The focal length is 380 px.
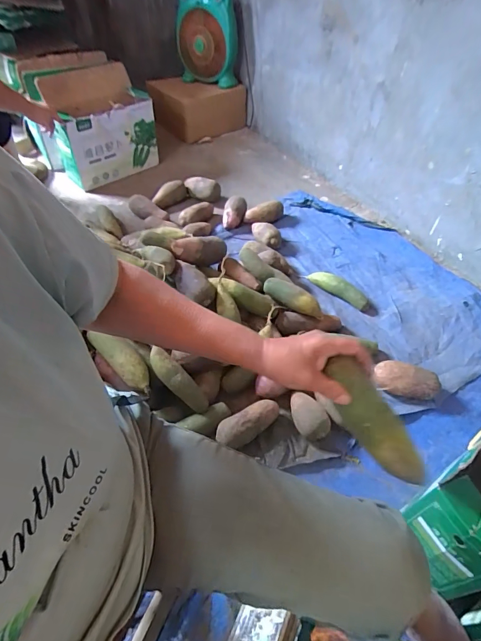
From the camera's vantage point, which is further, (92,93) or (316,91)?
(316,91)

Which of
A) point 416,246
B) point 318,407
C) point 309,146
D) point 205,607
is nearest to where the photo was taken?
point 205,607

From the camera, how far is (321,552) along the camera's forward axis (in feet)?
1.097

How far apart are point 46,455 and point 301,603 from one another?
26.8cm

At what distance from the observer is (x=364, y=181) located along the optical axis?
142.8 cm

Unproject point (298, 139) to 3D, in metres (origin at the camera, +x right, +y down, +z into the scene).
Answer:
(0.240, -0.745, 1.575)

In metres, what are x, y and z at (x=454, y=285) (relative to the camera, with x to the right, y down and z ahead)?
(0.670, -0.110, 1.200)

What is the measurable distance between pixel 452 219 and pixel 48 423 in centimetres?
128.5

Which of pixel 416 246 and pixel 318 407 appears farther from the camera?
pixel 416 246

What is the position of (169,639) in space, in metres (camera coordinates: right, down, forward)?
(-0.115, 0.520, 0.625)

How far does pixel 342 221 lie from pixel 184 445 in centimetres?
115.7

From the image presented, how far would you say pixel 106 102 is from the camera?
48.95 inches

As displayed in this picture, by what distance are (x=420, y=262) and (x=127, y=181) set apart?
1.088 m

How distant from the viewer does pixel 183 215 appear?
1.265 m

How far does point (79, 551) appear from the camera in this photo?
306 millimetres

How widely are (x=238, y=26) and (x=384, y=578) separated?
5.270 feet

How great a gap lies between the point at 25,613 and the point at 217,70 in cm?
173.5

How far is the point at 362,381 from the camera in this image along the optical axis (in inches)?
17.54

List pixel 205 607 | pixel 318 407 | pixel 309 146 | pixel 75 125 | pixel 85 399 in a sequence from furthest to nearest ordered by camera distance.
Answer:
1. pixel 309 146
2. pixel 75 125
3. pixel 318 407
4. pixel 205 607
5. pixel 85 399

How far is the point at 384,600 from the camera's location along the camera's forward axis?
0.321 m

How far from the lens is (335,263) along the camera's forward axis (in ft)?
4.096

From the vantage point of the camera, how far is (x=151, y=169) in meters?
1.452

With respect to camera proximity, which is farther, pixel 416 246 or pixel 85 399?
pixel 416 246
